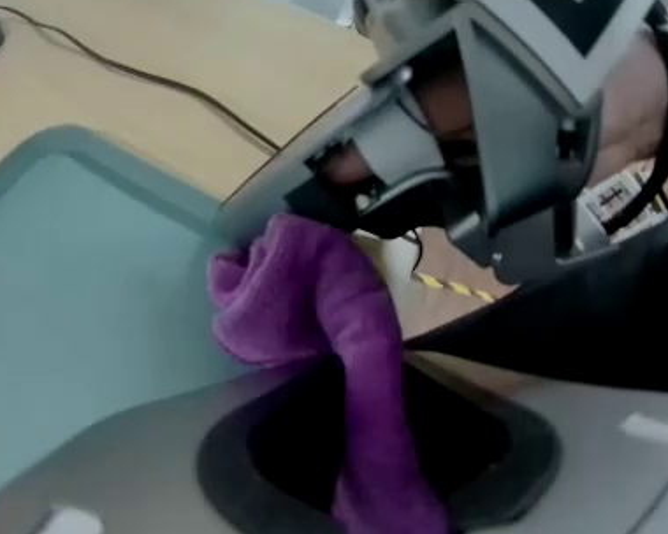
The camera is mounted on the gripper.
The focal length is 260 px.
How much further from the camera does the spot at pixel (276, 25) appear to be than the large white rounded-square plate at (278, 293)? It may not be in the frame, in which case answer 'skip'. skip
How far does the spot at pixel (157, 322) sit from the spot at pixel (375, 425)? 9.6 cm
For this photo, is the spot at pixel (278, 86) or the spot at pixel (160, 338) closer to the camera? the spot at pixel (160, 338)
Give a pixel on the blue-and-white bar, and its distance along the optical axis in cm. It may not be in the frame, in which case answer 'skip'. skip
